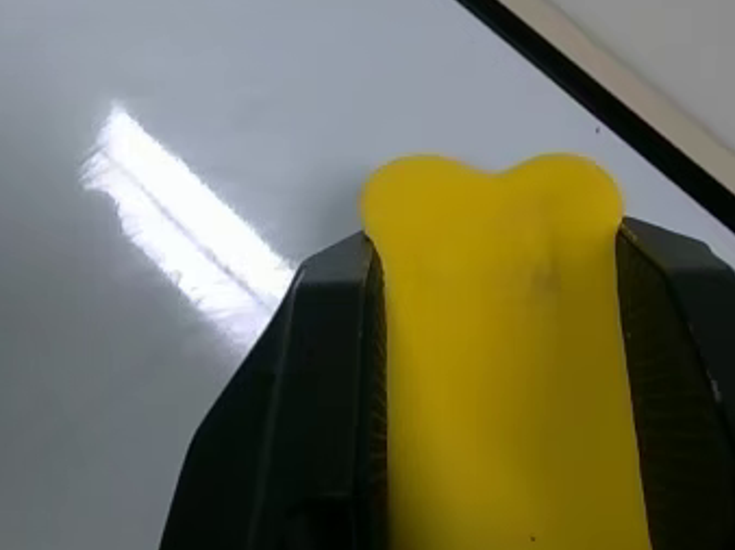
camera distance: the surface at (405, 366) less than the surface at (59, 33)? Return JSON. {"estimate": true}
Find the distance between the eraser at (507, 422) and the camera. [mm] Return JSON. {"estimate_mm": 90}
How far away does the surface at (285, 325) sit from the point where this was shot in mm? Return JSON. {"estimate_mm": 81}
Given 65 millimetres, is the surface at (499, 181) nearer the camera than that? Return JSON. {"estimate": false}
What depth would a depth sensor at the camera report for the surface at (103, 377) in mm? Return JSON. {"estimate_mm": 116}
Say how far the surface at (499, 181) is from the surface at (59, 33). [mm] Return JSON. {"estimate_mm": 72}
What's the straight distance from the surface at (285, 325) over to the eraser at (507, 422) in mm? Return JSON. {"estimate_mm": 26}
